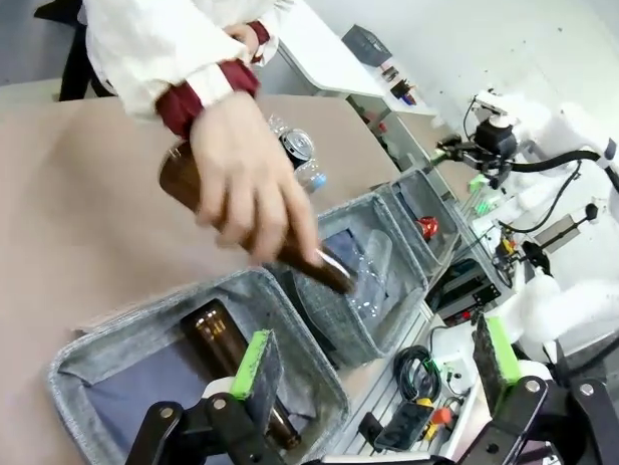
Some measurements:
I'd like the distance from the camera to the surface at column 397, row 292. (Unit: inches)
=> Estimated at 27.4 in.
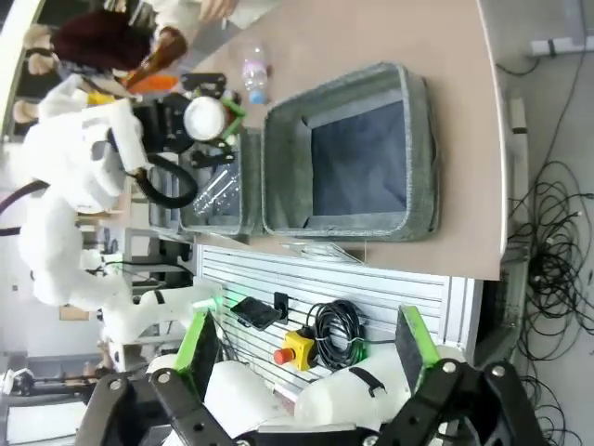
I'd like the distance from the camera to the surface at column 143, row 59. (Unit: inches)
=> Estimated at 70.0 in.
